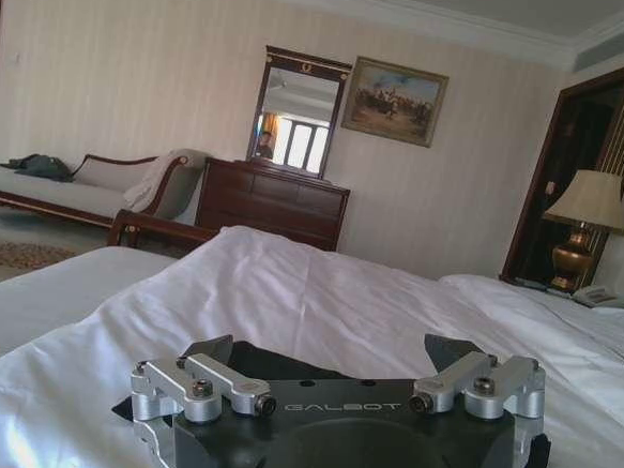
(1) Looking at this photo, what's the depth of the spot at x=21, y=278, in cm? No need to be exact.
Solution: Somewhere near 122 cm.
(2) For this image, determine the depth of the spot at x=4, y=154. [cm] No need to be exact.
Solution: Approximately 374 cm.
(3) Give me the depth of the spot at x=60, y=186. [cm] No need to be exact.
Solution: 318 cm from the camera.
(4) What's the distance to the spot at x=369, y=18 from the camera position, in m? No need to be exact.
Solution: Somewhere near 3.57 m.
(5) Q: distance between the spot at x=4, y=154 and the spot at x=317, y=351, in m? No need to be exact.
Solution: Straight line: 4.16 m.
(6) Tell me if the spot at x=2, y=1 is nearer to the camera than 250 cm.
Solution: No.
